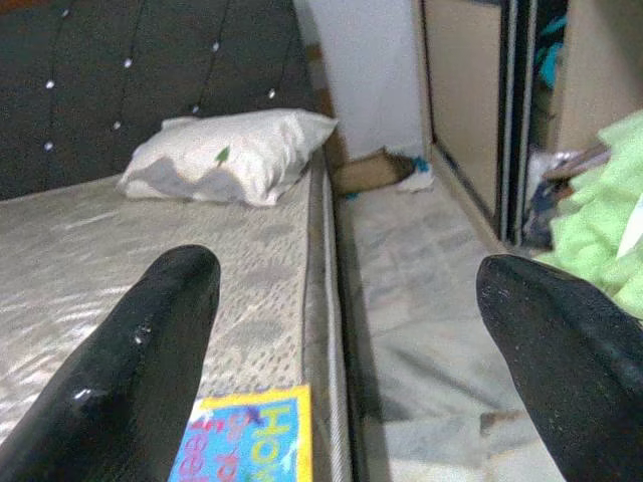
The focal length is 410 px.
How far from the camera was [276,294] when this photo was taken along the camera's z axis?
2.340 feet

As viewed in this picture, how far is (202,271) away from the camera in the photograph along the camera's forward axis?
9.2 cm

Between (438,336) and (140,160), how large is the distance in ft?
3.225

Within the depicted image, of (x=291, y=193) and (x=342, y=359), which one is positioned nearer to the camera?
(x=342, y=359)

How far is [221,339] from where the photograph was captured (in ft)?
2.129

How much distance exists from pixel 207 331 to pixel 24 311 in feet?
3.215

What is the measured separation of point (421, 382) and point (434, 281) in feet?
1.192

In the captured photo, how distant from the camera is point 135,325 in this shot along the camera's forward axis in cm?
6.6

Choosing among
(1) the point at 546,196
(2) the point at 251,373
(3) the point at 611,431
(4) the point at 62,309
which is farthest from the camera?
(1) the point at 546,196

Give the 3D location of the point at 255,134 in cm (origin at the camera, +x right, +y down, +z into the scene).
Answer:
(-17.4, -27.3, 104.8)

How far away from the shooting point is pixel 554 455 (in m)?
0.076

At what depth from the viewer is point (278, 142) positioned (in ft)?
3.404

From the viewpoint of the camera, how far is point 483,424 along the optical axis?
85.8 cm

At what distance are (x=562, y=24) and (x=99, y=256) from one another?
4.040ft

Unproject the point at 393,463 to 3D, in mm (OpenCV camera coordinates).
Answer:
(143, 458, 831)

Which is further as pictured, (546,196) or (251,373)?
(546,196)

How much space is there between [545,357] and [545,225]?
1.131 meters

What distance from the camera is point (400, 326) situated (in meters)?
1.125

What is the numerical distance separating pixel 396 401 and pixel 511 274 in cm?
93.8

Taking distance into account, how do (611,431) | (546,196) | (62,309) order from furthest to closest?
(546,196), (62,309), (611,431)

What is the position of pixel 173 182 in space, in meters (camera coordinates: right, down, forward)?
(-0.429, -0.165, 1.162)

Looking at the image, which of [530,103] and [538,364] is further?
[530,103]

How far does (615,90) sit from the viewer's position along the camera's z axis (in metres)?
0.917
